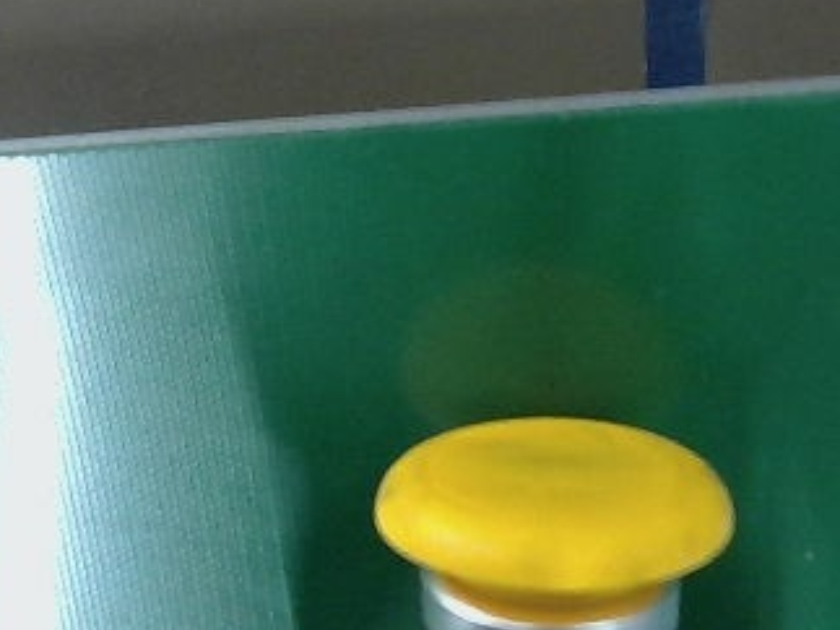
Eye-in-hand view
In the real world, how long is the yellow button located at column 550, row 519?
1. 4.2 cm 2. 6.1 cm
1.
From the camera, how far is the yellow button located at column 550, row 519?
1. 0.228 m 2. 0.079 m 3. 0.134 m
3.
